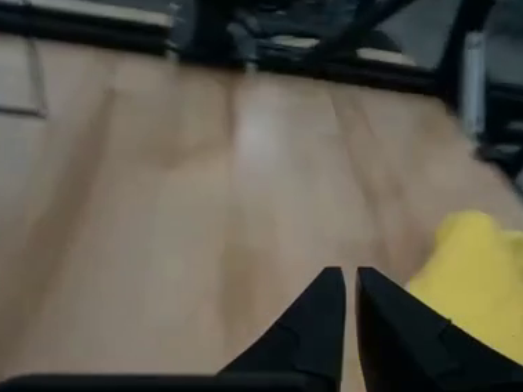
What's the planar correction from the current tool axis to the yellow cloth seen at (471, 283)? Go 4.1 inches right and 4.2 inches down.
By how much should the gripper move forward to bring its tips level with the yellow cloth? 7.9 inches ahead.
